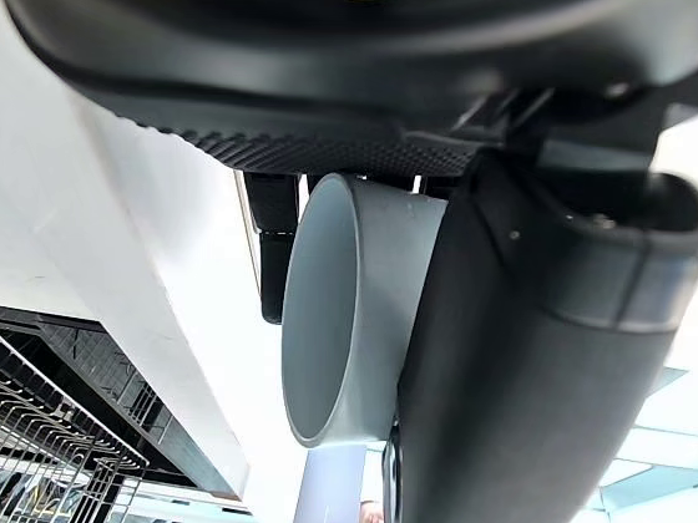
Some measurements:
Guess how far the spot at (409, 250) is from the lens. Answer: Maybe 8.4 centimeters.
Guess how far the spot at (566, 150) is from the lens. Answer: Maybe 4.7 centimeters.
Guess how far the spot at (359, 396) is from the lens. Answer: Maybe 7.8 centimeters.
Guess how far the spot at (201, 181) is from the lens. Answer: Maybe 13.9 centimeters.
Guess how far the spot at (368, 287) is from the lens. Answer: Maybe 7.8 centimeters.
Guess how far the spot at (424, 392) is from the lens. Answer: Maybe 6.6 centimeters.
